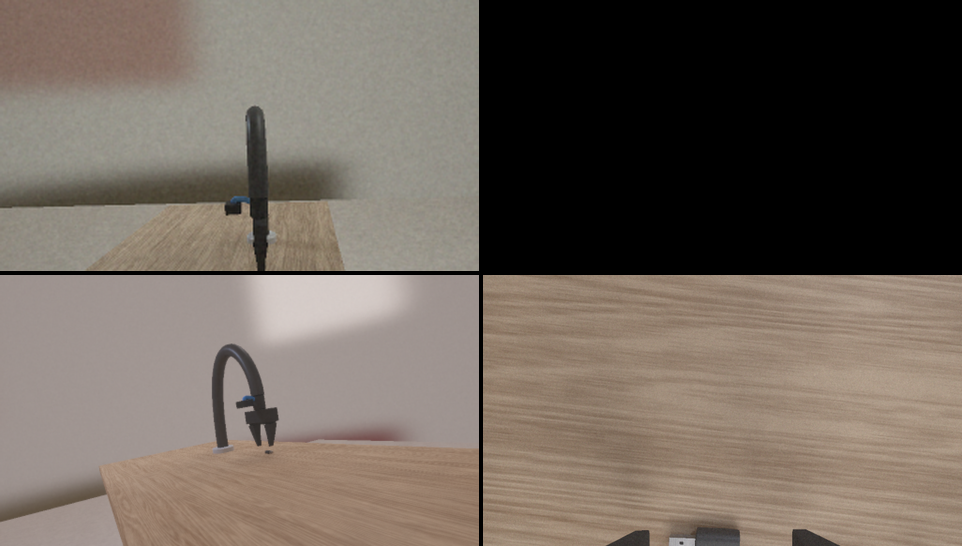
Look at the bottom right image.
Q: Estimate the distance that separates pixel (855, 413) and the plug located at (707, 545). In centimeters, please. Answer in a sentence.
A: I'd say 9.0 cm.
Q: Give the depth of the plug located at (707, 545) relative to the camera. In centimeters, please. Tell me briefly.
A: 15.3 cm from the camera.
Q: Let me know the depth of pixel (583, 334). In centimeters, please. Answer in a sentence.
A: It's 16.3 cm away.
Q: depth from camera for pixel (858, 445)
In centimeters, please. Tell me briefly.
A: 16.3 cm from the camera.
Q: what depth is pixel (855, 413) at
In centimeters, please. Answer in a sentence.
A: I'd say 16.3 cm.
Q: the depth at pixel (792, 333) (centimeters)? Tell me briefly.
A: Around 16.3 cm.
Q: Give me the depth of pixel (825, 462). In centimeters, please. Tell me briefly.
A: 16.4 cm or so.
